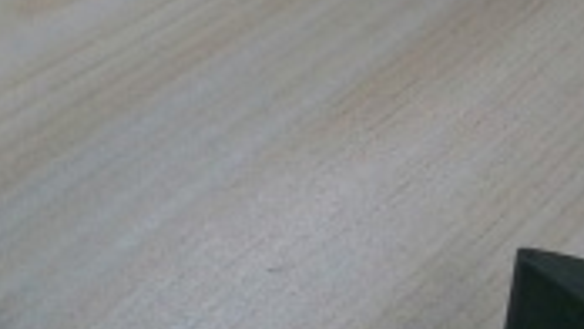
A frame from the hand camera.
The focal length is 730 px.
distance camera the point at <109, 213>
Depth: 11.6 cm.
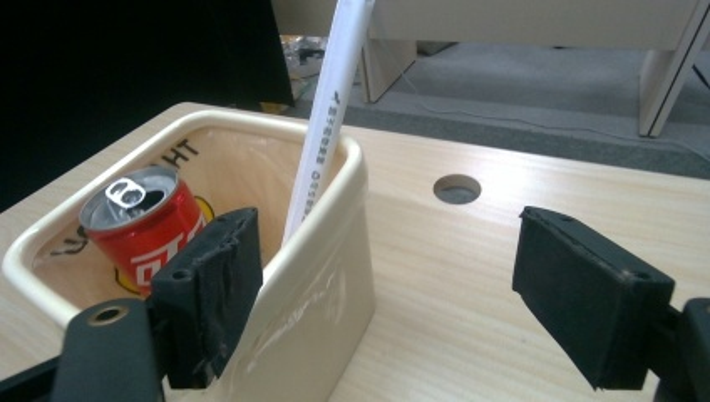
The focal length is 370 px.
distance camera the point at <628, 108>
Depth: 154.1 cm.
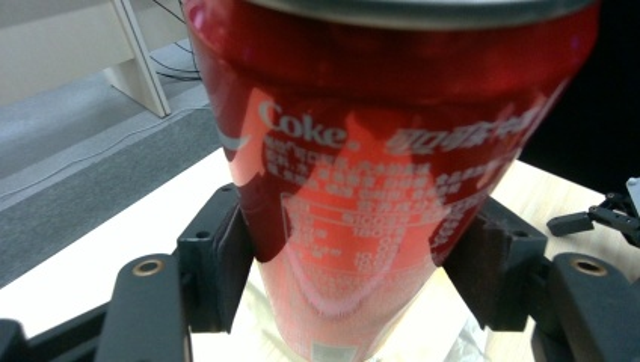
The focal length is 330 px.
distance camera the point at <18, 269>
Depth: 106.8 cm.
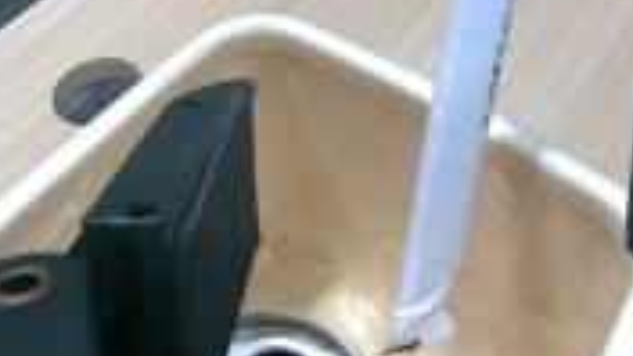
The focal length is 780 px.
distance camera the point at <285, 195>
Depth: 31.2 cm.
